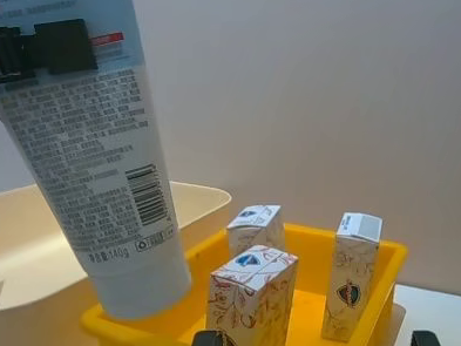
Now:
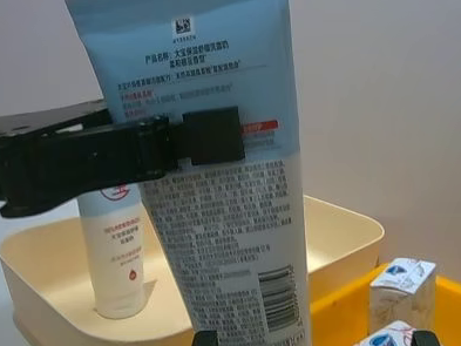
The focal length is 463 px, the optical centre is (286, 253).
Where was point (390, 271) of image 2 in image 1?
[242, 215]
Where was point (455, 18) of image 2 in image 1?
out of view
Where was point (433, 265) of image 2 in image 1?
[278, 207]
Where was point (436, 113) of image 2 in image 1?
[259, 83]
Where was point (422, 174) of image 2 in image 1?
[256, 139]
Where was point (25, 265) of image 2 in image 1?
out of view
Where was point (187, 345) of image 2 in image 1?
[59, 309]
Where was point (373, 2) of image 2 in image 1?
out of view
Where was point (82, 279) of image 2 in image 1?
out of view
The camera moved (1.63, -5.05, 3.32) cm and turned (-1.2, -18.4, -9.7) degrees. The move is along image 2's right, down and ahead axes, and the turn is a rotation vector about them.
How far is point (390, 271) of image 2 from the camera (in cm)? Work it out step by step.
Match in image 1: (242, 215)
Lens distortion: small
With the camera's turn undone = (242, 215) rotated by (1.2, 18.4, 9.7) degrees = (400, 210)
Disparity in y = 210 - 271 = -61 px
Pixels from centre = 210 - 253 = -43 px
Depth = (focal length * move down - pixels from centre * move ahead) / disparity = (463 * (-5.05) - (-43) * 3.32) / (-61) = (-2338.15 - (-142.76)) / (-61) = -2195.39 / (-61) = 36.0 cm
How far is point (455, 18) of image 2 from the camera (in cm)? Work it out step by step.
Match in image 1: out of view, so can't triangulate
Estimated depth ~ 41.4 cm
